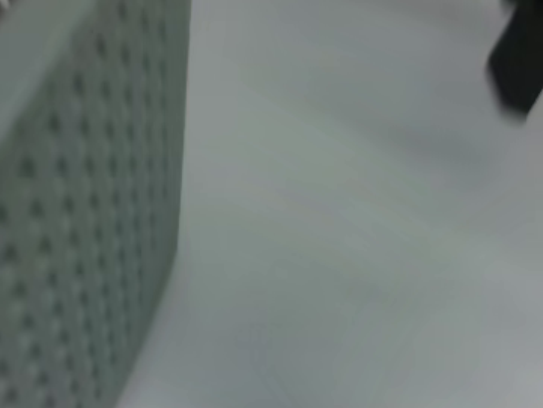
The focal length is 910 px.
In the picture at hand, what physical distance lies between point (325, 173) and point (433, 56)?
76 millimetres

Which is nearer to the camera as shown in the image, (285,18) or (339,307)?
(339,307)

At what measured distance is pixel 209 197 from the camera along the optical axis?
31.4 cm

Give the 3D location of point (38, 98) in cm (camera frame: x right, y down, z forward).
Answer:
(-3.7, -1.7, 14.4)

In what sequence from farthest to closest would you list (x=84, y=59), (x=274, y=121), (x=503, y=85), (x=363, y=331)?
(x=274, y=121), (x=363, y=331), (x=503, y=85), (x=84, y=59)

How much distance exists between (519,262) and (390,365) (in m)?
0.061

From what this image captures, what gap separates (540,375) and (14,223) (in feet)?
0.622

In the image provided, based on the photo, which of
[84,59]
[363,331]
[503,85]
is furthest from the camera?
[363,331]

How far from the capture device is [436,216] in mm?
318

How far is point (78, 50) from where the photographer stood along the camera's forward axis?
0.155m

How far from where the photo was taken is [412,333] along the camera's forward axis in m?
0.288

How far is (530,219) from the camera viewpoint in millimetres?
320

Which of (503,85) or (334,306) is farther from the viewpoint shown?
(334,306)

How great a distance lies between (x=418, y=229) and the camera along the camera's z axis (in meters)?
0.313

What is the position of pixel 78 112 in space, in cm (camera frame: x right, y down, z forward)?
(-3.4, -1.6, 16.2)

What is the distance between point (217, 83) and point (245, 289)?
0.093 metres

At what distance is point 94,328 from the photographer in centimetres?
20.6

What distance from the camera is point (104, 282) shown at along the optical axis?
0.670 ft

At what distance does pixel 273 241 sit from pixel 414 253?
0.155ft

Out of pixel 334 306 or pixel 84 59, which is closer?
pixel 84 59

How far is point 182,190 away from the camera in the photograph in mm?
315

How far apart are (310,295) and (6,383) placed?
144 mm

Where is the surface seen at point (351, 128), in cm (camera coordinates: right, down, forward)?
(2.9, -2.7, 33.9)
